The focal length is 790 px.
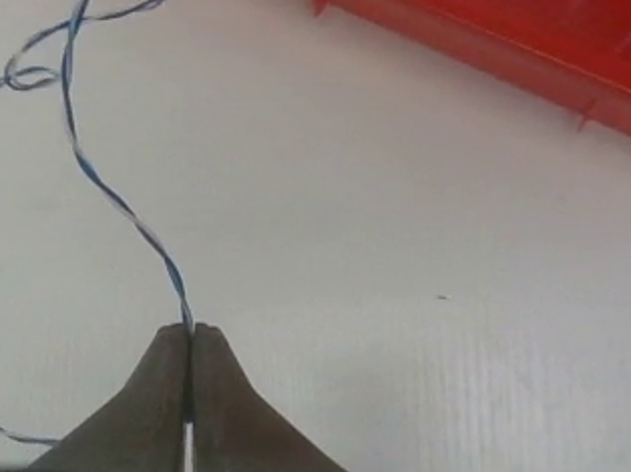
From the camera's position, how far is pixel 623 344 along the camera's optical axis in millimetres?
396

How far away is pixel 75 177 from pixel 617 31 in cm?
29.3

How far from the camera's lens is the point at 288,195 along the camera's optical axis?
42.4 cm

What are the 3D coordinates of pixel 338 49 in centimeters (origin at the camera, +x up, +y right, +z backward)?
(10.3, 1.2, -44.1)

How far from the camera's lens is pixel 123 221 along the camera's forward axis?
0.427 m

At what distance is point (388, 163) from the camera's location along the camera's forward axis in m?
0.424

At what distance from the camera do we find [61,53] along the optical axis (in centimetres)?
45.3

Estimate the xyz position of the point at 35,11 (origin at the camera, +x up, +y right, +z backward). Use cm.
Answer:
(13.8, -16.9, -46.1)

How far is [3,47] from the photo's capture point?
457 mm

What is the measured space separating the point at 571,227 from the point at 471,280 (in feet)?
0.180

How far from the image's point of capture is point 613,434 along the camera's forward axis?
387mm

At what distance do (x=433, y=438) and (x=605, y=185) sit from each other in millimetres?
151

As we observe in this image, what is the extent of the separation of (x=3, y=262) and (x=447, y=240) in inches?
9.54

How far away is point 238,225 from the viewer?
1.385 feet

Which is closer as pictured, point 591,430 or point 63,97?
point 591,430

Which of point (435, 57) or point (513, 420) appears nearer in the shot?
point (513, 420)

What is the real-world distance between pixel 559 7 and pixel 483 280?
14.6cm

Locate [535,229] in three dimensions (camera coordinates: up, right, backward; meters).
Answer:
(0.003, 0.108, -0.411)

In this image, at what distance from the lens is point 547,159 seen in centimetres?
41.9

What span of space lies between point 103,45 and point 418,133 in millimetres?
188

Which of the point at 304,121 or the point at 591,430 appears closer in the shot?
the point at 591,430
